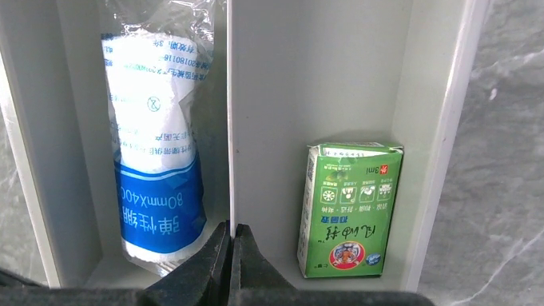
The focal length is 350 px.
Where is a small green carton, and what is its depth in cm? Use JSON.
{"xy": [350, 208], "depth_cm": 13.6}
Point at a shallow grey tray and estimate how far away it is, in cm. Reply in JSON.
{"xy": [433, 156], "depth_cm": 11.6}
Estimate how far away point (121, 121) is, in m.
0.11
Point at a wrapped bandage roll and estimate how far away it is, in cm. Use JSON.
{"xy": [153, 156], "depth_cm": 11.6}
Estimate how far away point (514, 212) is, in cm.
25.2
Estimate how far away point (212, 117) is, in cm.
13.1
